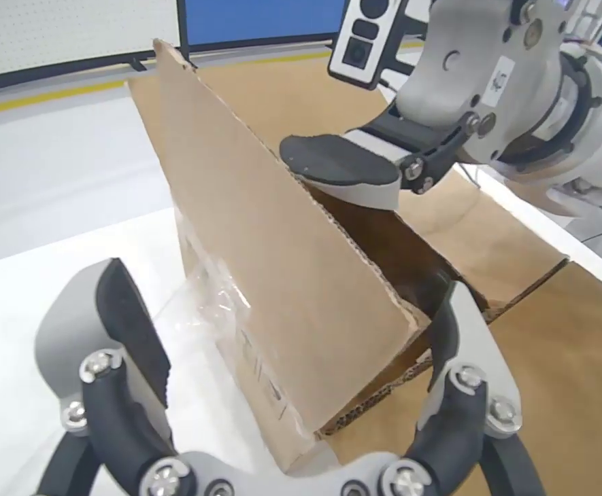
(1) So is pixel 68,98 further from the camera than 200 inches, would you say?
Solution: Nope.
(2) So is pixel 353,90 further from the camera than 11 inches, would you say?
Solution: Yep.
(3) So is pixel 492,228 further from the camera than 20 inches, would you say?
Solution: Nope.
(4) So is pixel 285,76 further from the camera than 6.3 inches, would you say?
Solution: Yep.
